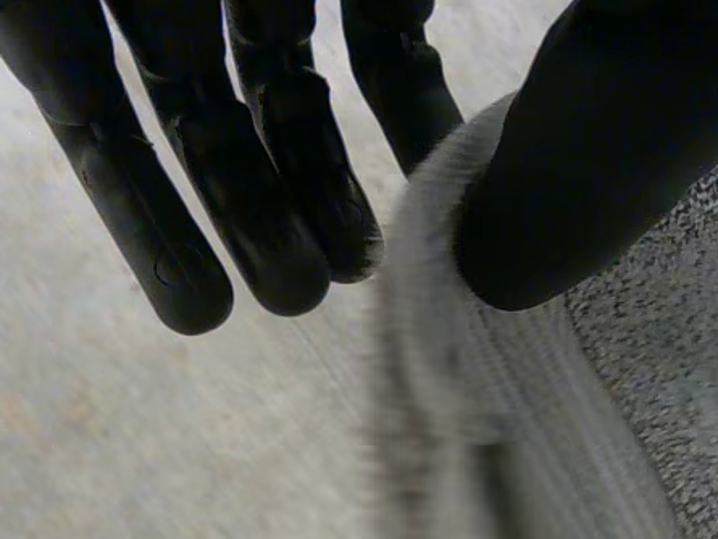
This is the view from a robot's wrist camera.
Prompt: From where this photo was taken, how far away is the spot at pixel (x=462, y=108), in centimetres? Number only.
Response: 87.5

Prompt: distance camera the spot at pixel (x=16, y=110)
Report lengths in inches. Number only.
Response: 27.1

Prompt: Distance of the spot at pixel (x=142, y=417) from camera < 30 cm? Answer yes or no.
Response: No.

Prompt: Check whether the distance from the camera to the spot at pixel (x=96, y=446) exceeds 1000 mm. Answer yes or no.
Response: No.

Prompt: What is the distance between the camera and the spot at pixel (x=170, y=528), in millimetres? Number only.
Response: 642

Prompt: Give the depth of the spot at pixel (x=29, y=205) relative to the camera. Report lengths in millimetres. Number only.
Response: 670

